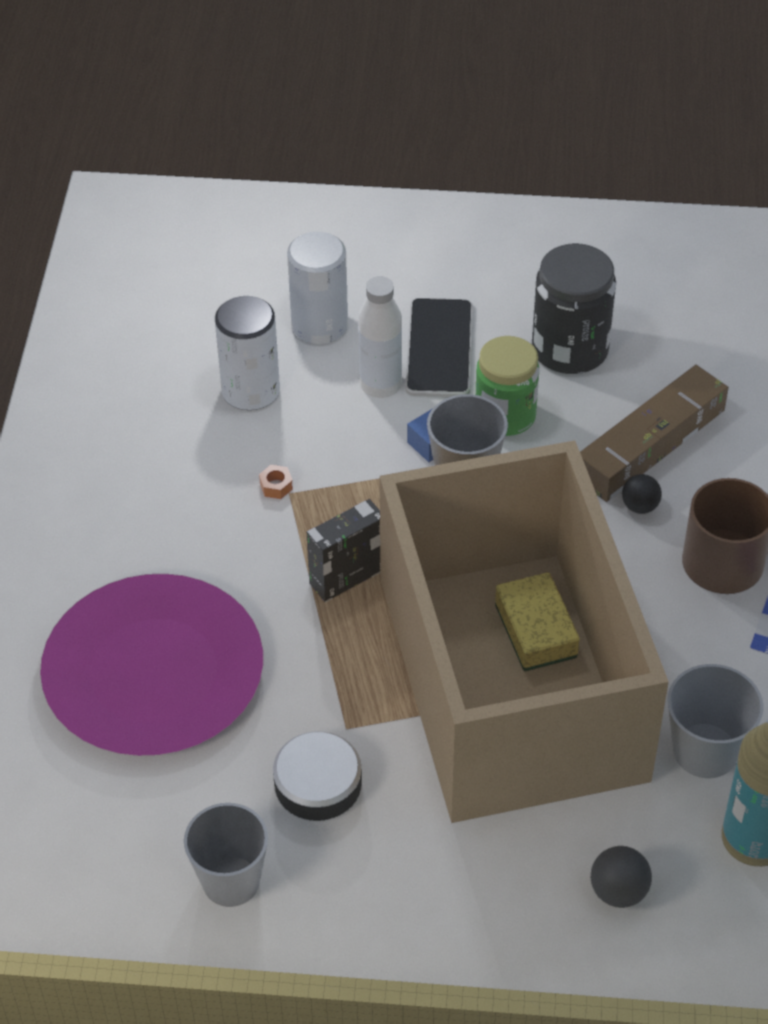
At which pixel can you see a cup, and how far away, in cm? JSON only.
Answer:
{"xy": [466, 428], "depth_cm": 224.2}

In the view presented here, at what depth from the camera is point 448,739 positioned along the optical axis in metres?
1.912

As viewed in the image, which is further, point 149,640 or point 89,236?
point 89,236

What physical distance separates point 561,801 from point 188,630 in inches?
16.65

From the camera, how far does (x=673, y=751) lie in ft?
6.677

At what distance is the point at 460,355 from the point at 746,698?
576 mm

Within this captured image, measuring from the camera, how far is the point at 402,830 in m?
1.986

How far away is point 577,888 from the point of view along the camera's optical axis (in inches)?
76.59

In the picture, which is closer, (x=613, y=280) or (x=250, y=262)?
(x=613, y=280)

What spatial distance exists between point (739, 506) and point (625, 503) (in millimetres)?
121

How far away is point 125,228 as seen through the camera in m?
2.522

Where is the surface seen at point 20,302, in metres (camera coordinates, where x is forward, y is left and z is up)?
(3.349, 0.585, 0.337)

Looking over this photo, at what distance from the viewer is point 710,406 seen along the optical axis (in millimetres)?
2290

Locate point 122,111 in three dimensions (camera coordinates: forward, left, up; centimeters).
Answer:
(364.9, 45.8, 70.2)

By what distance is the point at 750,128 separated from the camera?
360.9 cm

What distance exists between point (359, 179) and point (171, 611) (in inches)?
60.97

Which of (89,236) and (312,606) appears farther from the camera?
(89,236)

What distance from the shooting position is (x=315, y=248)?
7.615 feet

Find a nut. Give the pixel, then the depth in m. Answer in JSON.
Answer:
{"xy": [276, 488], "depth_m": 2.236}
